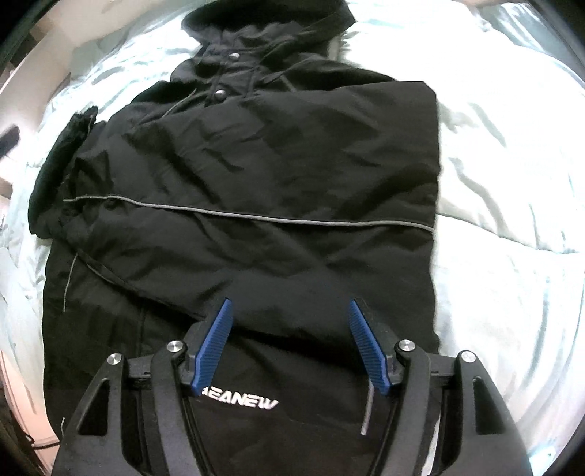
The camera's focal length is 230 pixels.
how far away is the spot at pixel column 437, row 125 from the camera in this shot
16.3cm
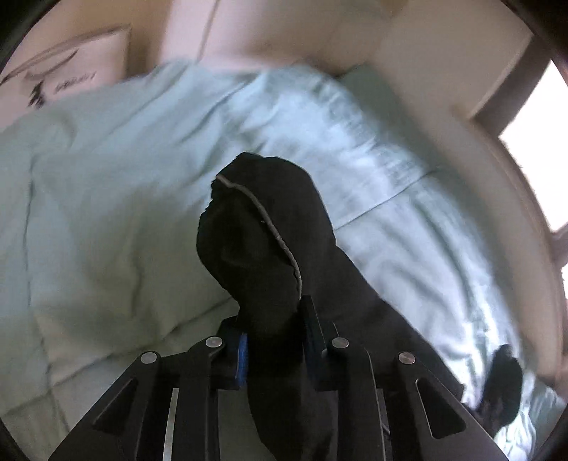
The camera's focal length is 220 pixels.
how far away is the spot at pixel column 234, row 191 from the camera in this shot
13.6cm
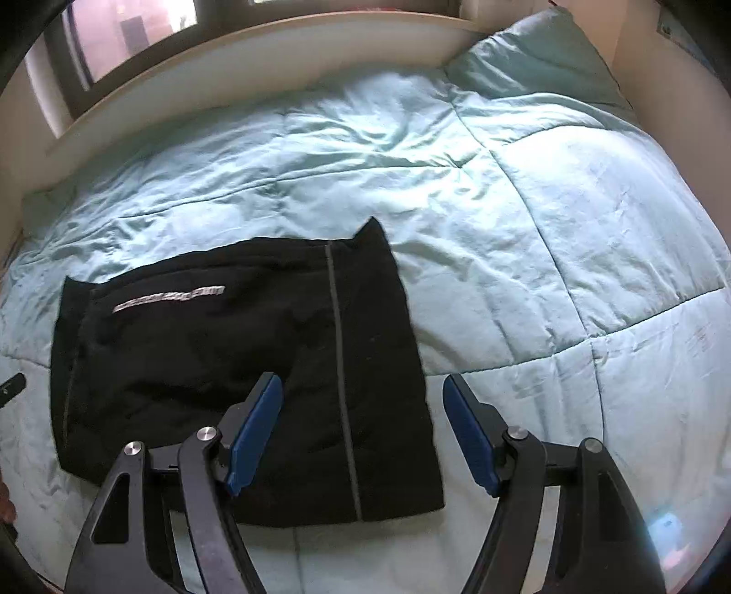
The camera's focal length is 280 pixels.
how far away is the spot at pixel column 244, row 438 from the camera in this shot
7.4cm
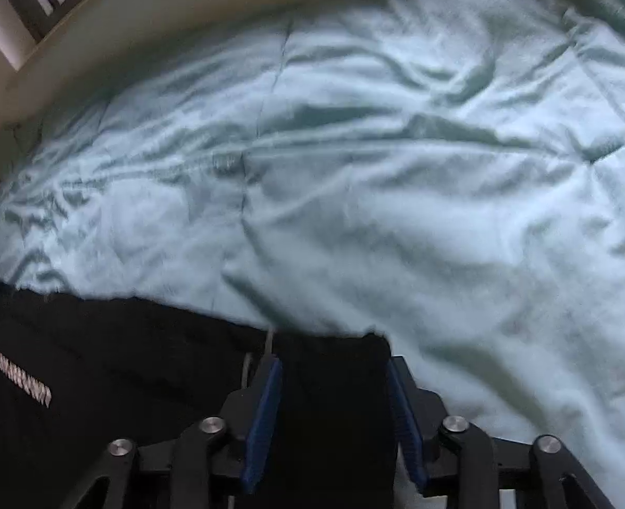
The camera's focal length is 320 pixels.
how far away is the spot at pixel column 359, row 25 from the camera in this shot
32.7cm
